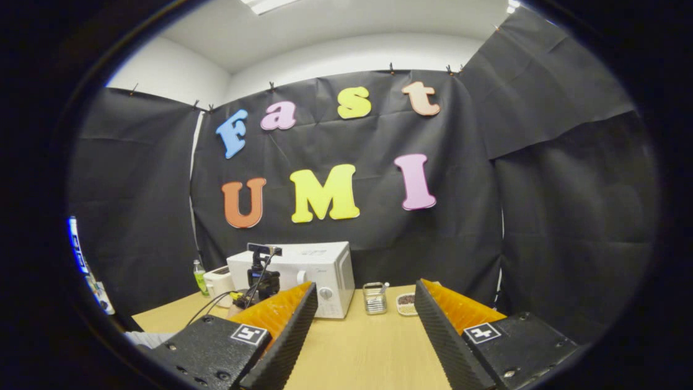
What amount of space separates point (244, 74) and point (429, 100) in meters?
1.559

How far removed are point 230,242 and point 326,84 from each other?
1160 mm

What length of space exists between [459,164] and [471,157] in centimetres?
8.2

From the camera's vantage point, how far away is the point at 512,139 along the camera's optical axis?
0.560 m

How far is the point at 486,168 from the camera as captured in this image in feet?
2.419

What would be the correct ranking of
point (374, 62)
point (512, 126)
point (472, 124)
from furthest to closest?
point (374, 62), point (472, 124), point (512, 126)

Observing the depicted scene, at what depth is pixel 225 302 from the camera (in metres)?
0.530

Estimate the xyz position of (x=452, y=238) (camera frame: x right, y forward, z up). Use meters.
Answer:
(0.467, 0.752, -0.212)

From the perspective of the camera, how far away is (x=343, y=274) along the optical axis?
57.8cm

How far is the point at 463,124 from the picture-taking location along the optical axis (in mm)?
778

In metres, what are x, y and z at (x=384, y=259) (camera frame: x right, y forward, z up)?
(0.160, 0.794, -0.315)

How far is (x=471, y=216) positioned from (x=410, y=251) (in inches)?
12.95

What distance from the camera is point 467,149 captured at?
2.514ft

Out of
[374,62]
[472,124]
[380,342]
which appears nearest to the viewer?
[380,342]

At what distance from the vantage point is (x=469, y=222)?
738 mm

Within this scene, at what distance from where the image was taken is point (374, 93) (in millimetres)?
883

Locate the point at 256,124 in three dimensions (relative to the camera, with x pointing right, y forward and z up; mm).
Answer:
(-537, 1009, 480)

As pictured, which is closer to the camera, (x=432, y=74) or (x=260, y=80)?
(x=432, y=74)

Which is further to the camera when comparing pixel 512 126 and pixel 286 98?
pixel 286 98

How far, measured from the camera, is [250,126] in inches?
39.86

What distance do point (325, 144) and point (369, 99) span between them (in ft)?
1.149

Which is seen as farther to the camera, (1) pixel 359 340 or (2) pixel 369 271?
(2) pixel 369 271

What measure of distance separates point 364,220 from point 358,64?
1172mm
